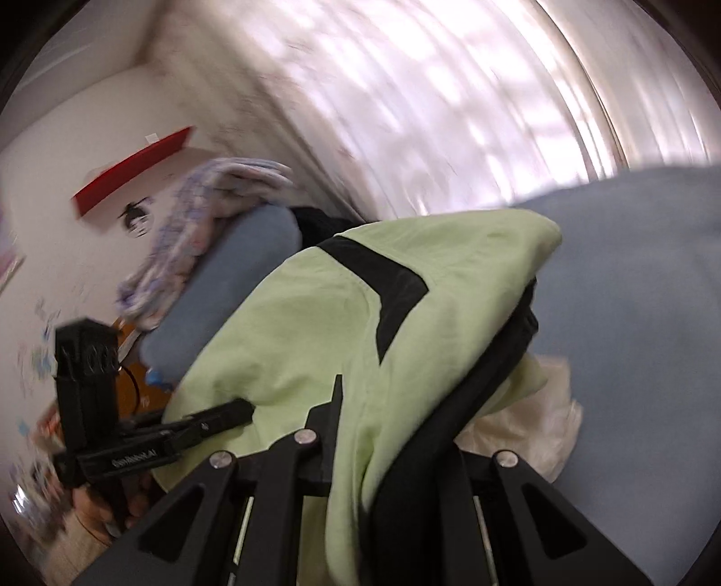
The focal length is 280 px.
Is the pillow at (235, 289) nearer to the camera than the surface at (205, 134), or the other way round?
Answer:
That would be the pillow at (235, 289).
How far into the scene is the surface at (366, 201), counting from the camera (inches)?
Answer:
Roughly 41.9 inches from the viewpoint.
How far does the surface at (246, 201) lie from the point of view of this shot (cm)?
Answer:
It's about 69.8 centimetres away.
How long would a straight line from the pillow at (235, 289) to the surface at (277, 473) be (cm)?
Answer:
Roughly 63.4 centimetres.
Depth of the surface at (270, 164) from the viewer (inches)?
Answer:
About 27.4 inches.
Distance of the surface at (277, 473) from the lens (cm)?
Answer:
Close to 6.4 centimetres.
